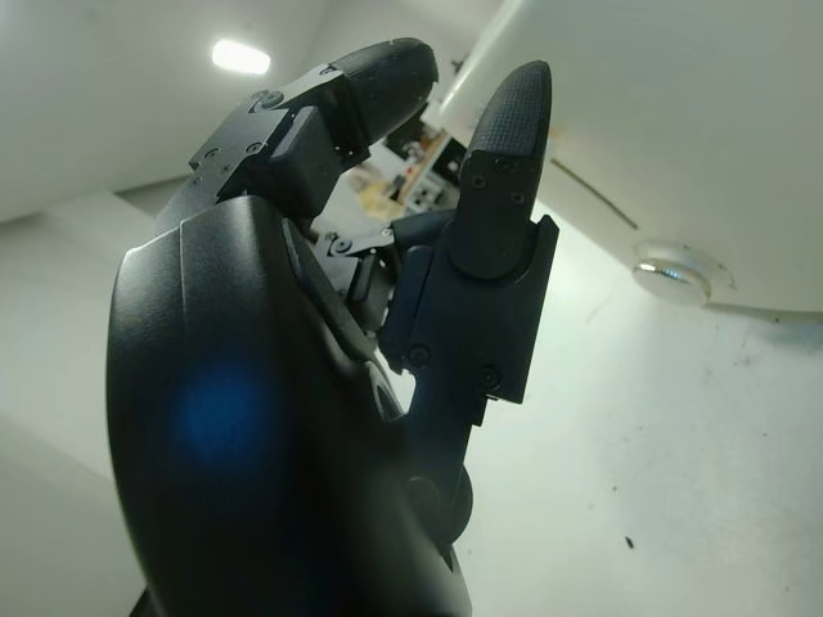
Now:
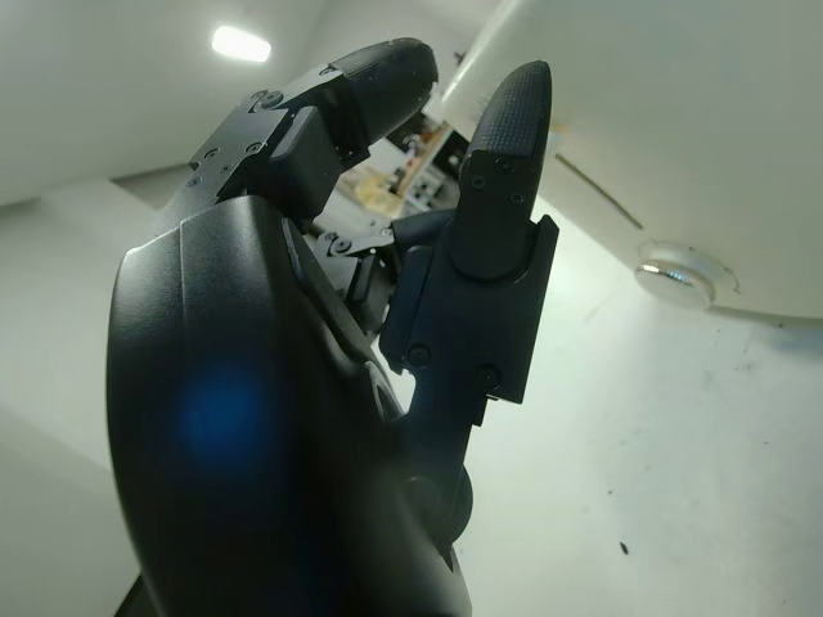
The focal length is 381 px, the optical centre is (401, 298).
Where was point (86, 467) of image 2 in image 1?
[90, 478]
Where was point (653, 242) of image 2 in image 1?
[649, 241]
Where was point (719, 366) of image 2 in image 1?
[718, 362]
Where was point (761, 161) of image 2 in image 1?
[749, 160]
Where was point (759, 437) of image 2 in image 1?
[758, 430]
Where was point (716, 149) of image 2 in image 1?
[706, 150]
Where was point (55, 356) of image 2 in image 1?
[59, 368]
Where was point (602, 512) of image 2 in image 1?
[607, 508]
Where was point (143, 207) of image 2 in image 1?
[145, 218]
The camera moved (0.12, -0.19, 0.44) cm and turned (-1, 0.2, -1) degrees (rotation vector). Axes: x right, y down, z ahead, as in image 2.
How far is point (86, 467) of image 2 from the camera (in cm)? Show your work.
Same point in image 1: (90, 478)
Lens distortion: small
With the camera's turn undone = (90, 478) rotated by (1, -0.2, 1) degrees = (87, 465)
Parallax in y = 465 - 467 = -2 px, too small to triangulate
Depth by eye: about 185.4 cm
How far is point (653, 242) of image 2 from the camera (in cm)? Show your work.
Same point in image 1: (649, 241)
Lens distortion: small
With the camera's turn undone = (649, 241) rotated by (1, -0.2, 1) degrees = (649, 239)
Parallax in x = 649 - 653 = -4 px, too small to triangulate
Depth by eye: about 15.5 cm
